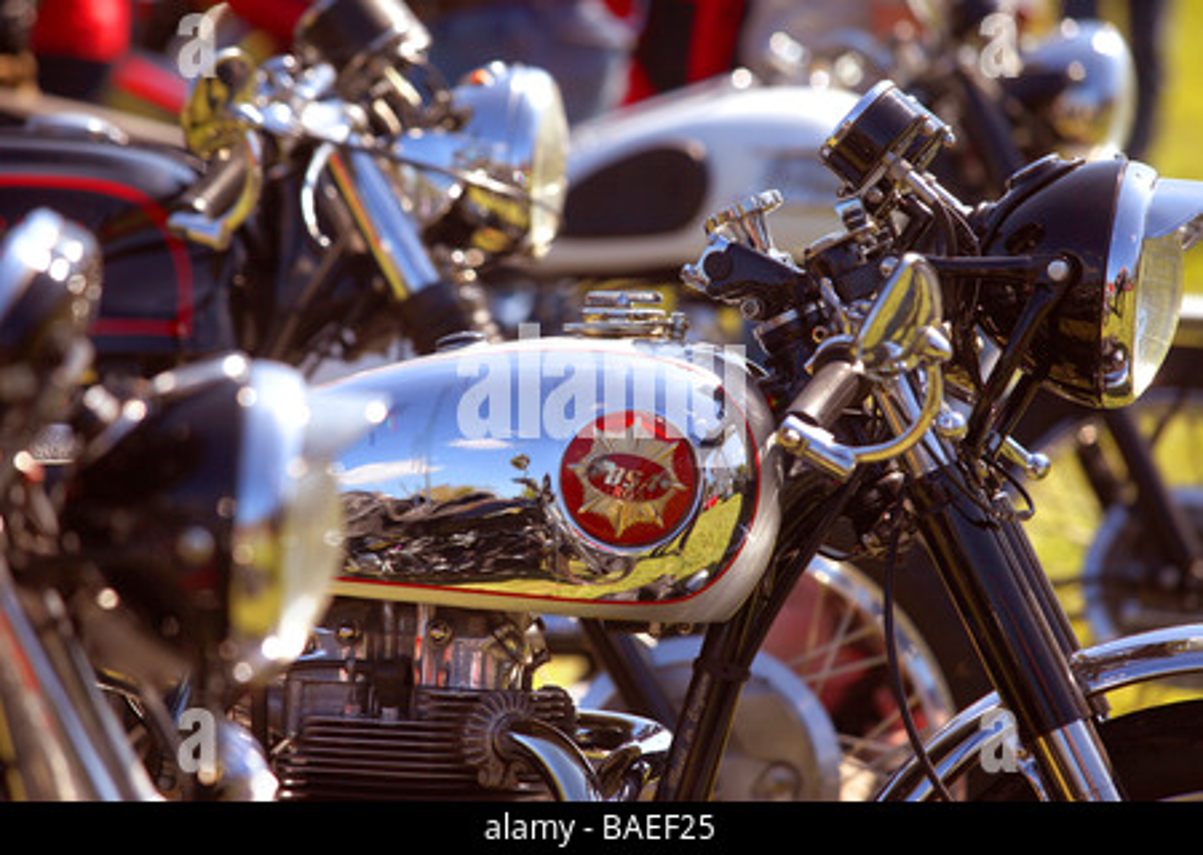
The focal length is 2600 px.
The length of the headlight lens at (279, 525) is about 0.6 feet.
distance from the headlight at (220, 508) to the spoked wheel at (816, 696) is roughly 4.0 feet
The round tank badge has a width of 0.3 feet.
